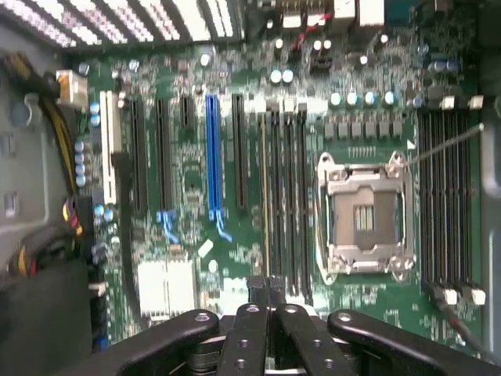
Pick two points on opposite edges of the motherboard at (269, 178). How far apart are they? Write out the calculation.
True size ≈ 32.0 cm
Opposite edges: (77, 180), (479, 176)
Size in the image = √((479 − 77)² + (180 − 176)²) = 402 px
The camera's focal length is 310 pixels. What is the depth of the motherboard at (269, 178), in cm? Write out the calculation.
Depth = focal length × true size ÷ size in the image = 310 × 32.0 ÷ 402 = 24.7 cm
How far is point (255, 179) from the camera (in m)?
0.247
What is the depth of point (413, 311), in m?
0.244
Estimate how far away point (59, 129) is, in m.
0.235
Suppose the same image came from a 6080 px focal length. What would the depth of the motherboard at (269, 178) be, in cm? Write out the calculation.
Depth = focal length × true size ÷ size in the image = 6080 × 32.0 ÷ 402 = 484.0 cm
